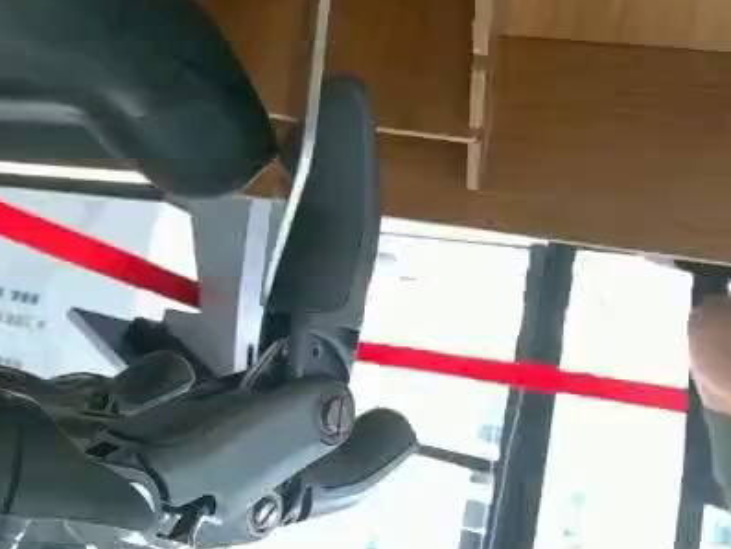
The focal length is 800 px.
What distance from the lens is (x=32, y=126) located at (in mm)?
3612

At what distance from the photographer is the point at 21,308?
3415 mm

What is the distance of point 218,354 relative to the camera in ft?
4.333

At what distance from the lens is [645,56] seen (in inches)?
10.10

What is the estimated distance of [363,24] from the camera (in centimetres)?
24.2

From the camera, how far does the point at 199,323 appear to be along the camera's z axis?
52.95 inches
